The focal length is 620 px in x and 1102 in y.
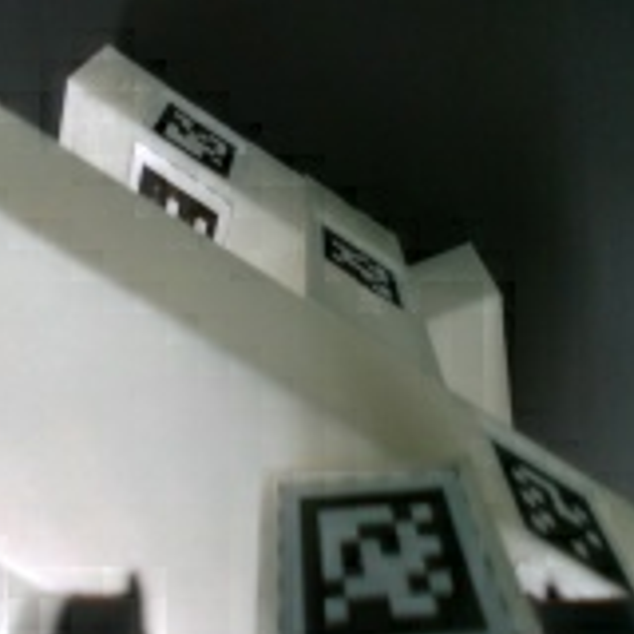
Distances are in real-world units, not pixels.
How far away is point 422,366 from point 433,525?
0.167 feet

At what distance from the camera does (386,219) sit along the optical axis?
0.624ft

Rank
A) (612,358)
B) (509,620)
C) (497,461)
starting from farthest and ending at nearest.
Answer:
(612,358)
(497,461)
(509,620)

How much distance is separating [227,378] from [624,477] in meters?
0.163

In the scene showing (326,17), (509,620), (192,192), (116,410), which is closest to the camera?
(509,620)

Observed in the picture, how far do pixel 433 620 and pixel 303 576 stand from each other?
0.052 ft

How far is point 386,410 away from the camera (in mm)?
102

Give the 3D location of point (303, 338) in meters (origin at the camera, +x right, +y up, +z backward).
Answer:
(-0.002, -0.002, -0.104)

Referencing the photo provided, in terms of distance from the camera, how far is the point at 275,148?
0.185 m

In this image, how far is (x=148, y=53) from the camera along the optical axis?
180 mm

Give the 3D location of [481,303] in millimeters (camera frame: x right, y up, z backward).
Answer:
(43, 2, -167)

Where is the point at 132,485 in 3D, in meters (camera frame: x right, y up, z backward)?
(-0.027, -0.014, -0.092)

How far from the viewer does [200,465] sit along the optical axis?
3.62 inches

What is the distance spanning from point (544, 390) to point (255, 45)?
10.8 cm

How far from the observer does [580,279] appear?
0.195m

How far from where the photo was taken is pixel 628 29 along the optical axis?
0.183m

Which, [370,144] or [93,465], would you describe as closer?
[93,465]

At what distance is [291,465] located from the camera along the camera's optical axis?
0.093 meters

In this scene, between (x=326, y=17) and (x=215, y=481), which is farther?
(x=326, y=17)

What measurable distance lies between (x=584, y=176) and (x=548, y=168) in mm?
11

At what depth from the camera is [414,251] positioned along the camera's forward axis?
19.2 centimetres

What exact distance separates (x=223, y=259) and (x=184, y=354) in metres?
0.021

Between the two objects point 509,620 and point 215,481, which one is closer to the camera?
point 509,620
